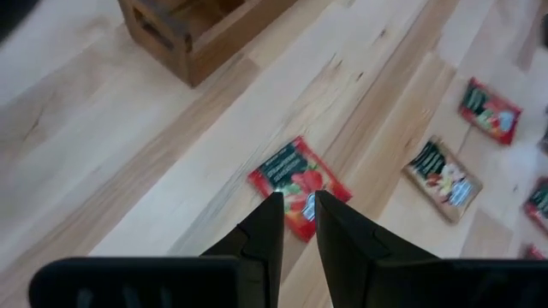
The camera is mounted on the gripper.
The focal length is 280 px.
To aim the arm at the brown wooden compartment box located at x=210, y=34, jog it 6.4 centimetres to the left and 7.2 centimetres up.
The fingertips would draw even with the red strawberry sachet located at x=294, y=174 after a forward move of 13.5 centimetres.
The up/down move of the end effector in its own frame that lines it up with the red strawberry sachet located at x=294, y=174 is 4.5 centimetres down.
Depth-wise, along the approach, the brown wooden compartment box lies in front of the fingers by 14.8 centimetres.
